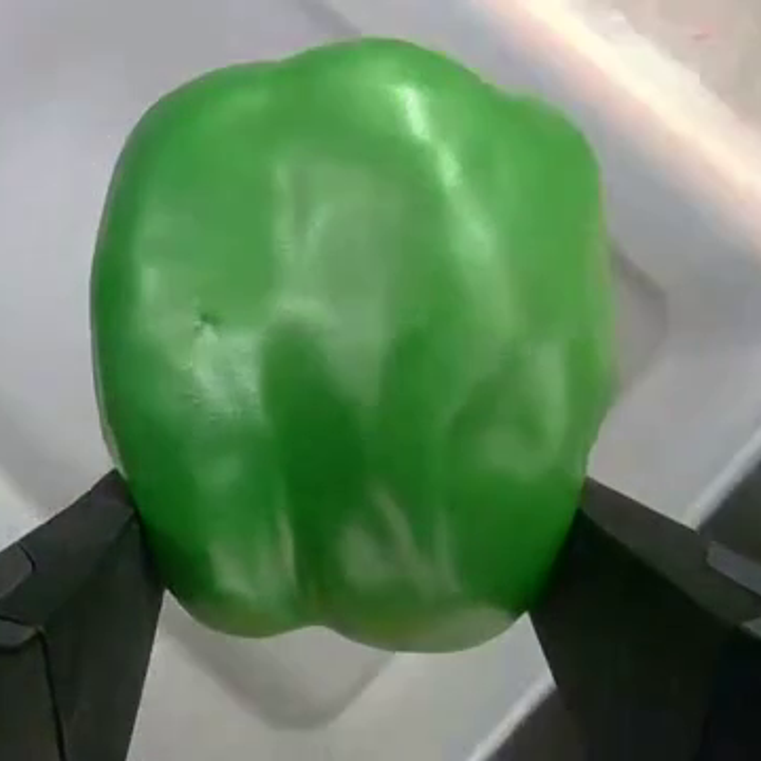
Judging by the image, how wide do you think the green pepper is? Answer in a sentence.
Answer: I'd put it at 6.2 centimetres.
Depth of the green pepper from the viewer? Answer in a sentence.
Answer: That's 7.5 centimetres.
